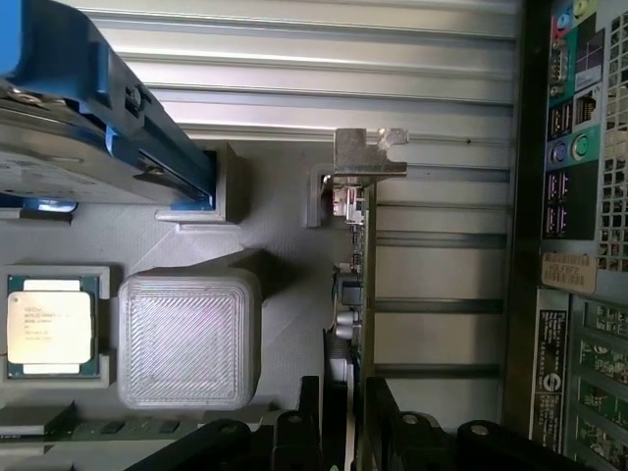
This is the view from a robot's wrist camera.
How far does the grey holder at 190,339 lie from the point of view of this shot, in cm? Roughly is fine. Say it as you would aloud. Eight centimetres.
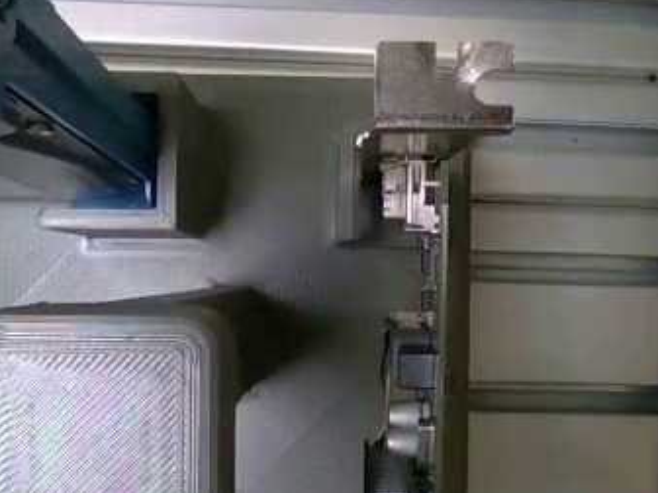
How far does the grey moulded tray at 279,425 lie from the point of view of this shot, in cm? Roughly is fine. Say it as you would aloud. Twenty-two centimetres.
